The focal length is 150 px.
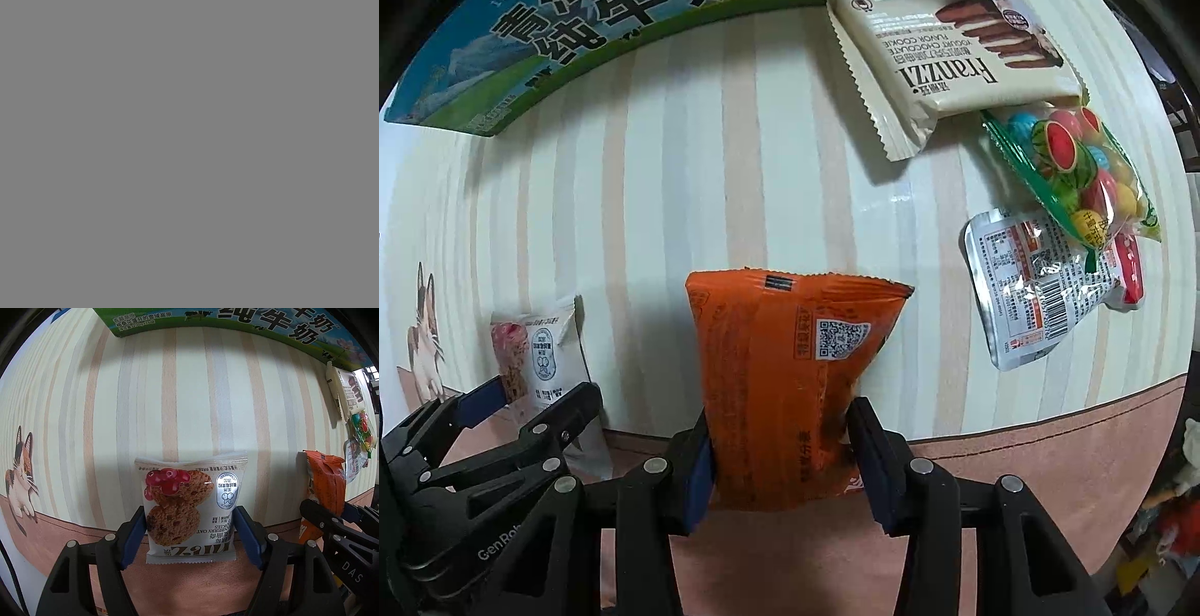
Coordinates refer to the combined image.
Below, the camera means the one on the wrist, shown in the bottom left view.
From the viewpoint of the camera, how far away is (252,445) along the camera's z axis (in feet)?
0.440

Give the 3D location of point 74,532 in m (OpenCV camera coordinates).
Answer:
(-0.172, 0.094, 0.149)

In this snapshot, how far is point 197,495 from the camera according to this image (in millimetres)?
93

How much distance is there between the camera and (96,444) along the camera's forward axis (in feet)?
0.421

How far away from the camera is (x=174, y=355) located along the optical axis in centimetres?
10.8

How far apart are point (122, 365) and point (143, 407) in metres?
0.054

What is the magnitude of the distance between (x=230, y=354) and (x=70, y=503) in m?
0.263

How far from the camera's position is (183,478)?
0.092m

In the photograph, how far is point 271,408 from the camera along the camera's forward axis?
0.124m

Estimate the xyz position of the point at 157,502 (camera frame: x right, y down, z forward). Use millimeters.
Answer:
(-22, 22, 93)

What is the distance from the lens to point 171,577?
15.5cm

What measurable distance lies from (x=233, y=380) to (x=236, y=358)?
0.027 metres

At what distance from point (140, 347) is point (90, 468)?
14.0 cm

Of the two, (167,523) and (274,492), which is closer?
(167,523)

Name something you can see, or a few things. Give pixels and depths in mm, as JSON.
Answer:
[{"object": "striped tablecloth", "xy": [142, 402], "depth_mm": 121}]

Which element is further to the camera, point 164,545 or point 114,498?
point 114,498

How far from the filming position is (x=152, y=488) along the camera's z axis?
3.66 inches
